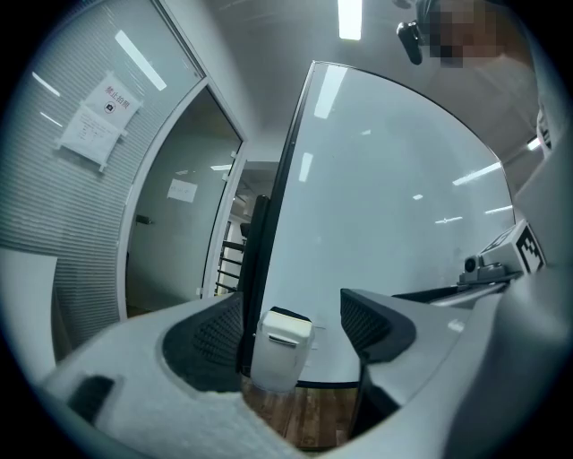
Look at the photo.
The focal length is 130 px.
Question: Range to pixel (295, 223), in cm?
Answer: 20.5 centimeters

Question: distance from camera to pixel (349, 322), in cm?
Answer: 7.1 centimeters

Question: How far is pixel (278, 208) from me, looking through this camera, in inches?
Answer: 8.2 inches

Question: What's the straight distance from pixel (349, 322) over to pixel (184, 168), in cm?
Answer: 157.1 centimeters

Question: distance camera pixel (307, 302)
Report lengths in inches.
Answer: 7.4 inches

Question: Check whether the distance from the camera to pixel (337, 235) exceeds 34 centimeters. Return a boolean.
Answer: False

